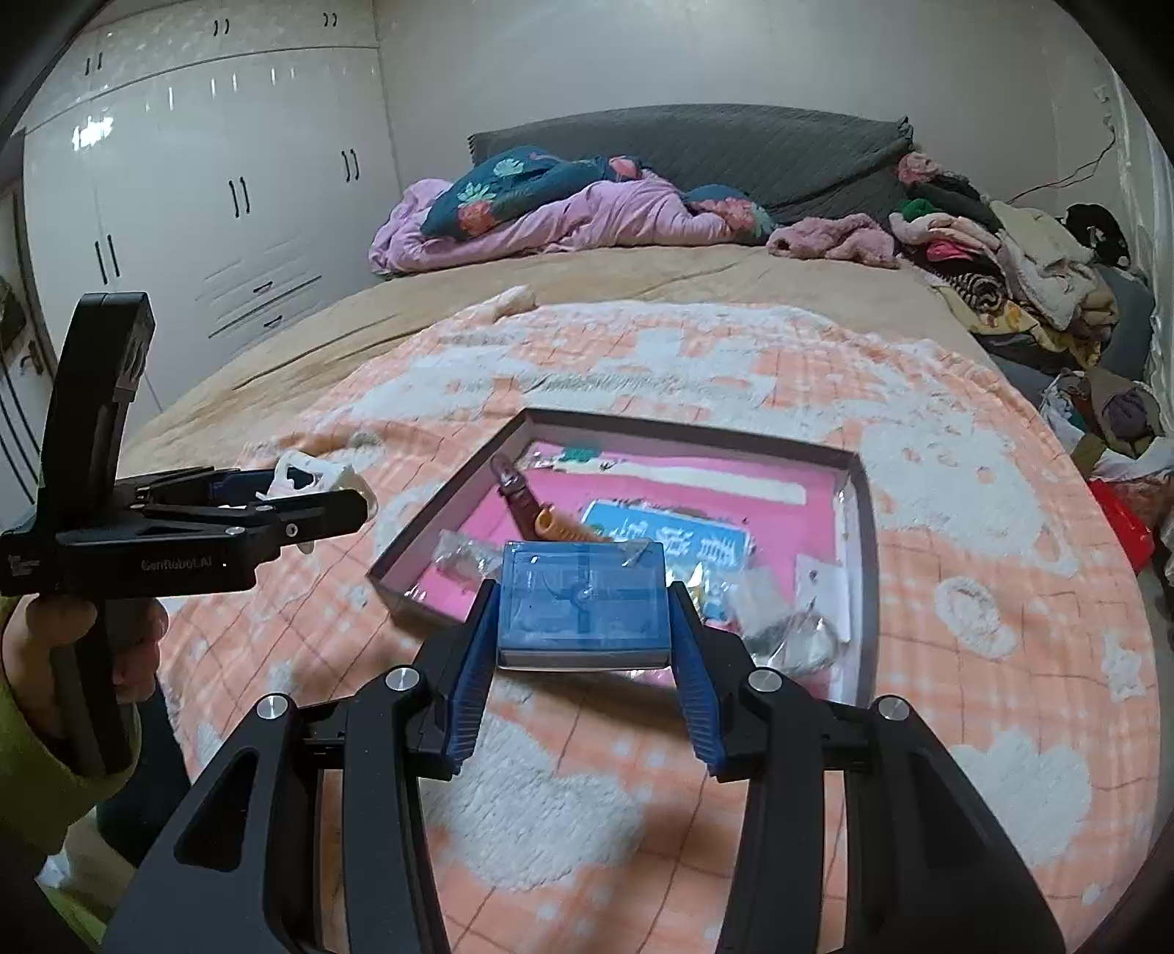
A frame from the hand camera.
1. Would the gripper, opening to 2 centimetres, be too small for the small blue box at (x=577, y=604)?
Yes.
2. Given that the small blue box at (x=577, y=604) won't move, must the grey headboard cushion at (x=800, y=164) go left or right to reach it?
Left.
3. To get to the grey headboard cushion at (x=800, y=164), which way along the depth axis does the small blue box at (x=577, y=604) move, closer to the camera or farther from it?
Farther.
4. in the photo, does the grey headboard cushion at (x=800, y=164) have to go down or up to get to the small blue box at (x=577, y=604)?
Down.
